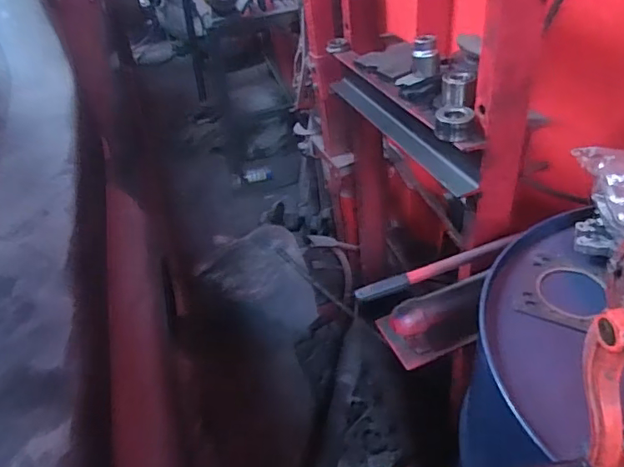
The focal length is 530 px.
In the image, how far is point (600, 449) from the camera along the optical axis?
0.466m

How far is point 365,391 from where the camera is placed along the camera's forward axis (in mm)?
1545

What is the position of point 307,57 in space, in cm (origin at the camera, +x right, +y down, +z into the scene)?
(-1.4, -53.7, 162.4)

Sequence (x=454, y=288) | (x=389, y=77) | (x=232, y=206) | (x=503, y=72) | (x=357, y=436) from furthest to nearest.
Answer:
(x=232, y=206), (x=357, y=436), (x=389, y=77), (x=454, y=288), (x=503, y=72)

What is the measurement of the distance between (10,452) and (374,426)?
1.257 m

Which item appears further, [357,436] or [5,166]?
[357,436]

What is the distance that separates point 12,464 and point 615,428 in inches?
18.61

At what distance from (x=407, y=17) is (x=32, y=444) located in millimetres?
1587

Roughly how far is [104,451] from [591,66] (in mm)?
1146

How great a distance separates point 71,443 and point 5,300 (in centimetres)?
15.1

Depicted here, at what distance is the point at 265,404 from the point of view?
1671 millimetres

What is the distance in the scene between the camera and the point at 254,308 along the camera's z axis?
5.856ft

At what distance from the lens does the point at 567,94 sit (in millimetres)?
1167

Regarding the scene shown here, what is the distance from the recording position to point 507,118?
2.825ft

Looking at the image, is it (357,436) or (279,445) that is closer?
(357,436)

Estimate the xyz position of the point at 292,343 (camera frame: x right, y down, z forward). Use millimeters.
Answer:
(-65, 366, 1760)

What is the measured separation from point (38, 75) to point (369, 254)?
118.8 cm

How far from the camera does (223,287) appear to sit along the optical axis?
1.814 m

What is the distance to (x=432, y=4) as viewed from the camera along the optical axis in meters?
1.531

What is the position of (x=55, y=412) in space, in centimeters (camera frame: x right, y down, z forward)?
(-19.4, 13.5, 40.2)

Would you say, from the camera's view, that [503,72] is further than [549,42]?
No

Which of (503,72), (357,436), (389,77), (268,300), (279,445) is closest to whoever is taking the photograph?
(503,72)

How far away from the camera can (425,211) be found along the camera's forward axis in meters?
1.962
